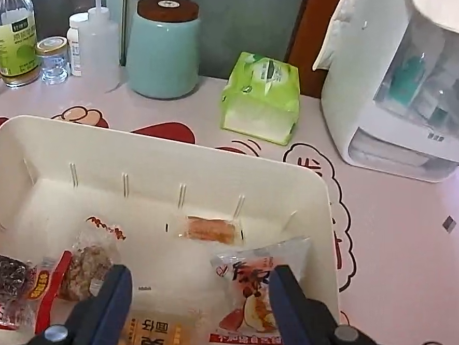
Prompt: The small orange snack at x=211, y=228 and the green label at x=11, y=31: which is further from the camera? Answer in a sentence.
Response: I'd go with the green label.

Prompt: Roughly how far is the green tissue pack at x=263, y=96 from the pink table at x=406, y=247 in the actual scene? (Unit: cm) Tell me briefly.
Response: 27.5 cm or so.

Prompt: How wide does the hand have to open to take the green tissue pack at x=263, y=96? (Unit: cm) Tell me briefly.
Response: Probably around 10.5 cm.

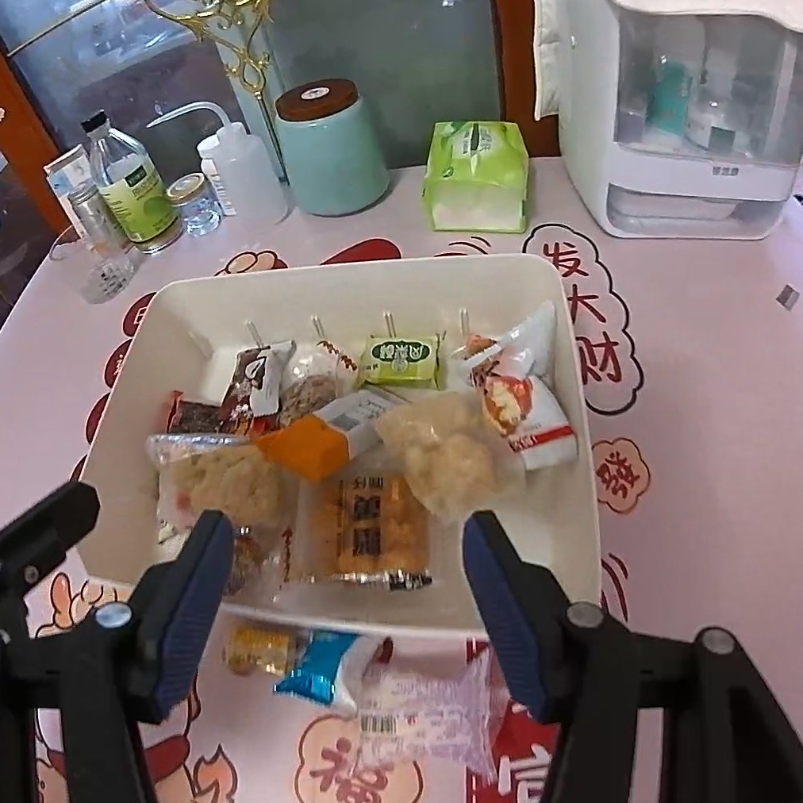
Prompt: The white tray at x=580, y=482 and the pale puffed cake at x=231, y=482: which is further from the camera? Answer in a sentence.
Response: I'd go with the pale puffed cake.

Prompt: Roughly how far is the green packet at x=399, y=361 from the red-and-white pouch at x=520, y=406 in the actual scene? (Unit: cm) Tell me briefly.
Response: 12.2 cm or so.

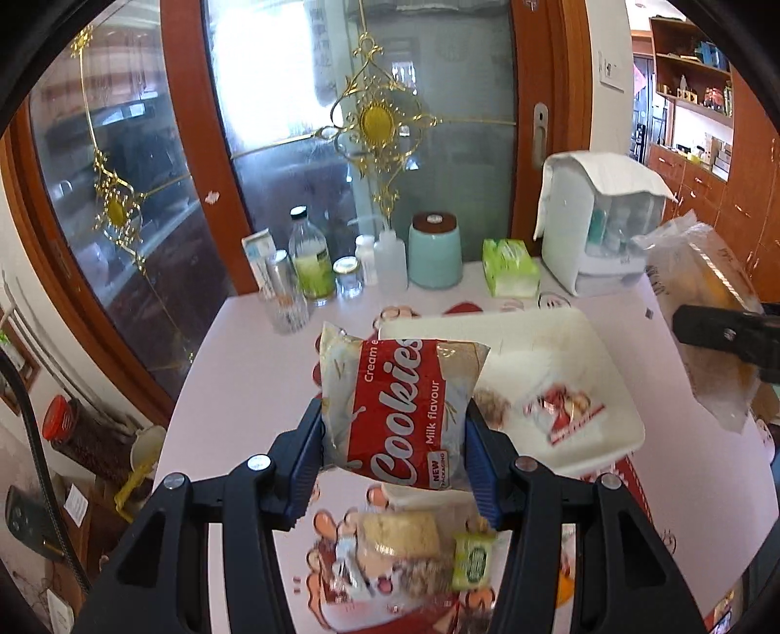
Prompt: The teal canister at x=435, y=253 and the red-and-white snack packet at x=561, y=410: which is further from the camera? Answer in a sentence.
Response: I'd go with the teal canister.

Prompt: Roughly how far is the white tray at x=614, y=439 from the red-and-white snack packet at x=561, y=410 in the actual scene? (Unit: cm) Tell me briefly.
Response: 9.6 cm or so.

